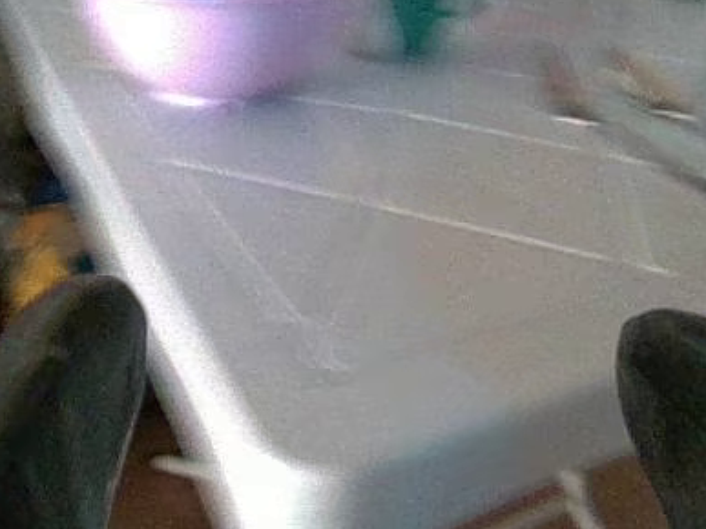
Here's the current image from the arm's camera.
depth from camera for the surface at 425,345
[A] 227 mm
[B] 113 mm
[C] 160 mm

A

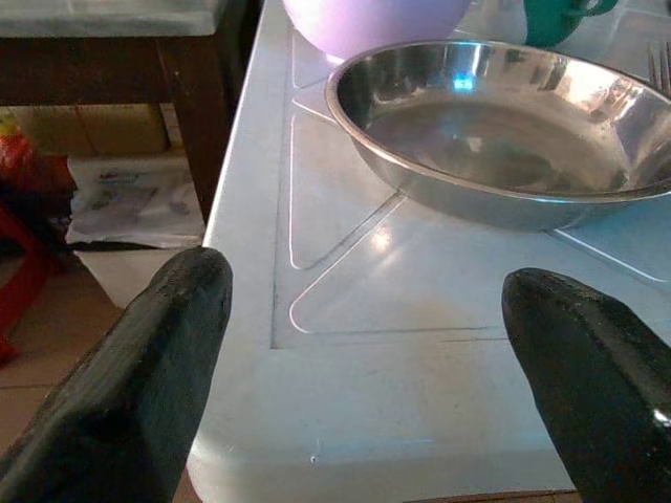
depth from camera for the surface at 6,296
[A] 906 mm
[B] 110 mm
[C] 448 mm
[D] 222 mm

A

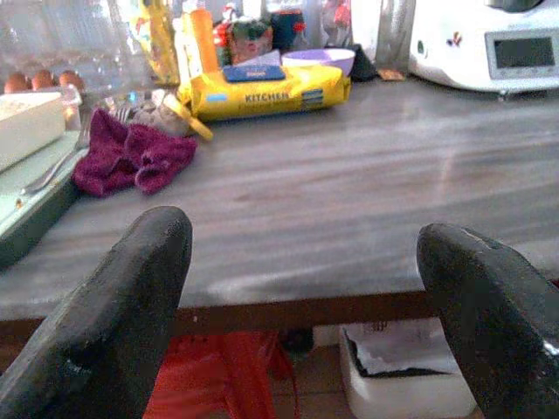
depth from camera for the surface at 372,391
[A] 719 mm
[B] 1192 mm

A

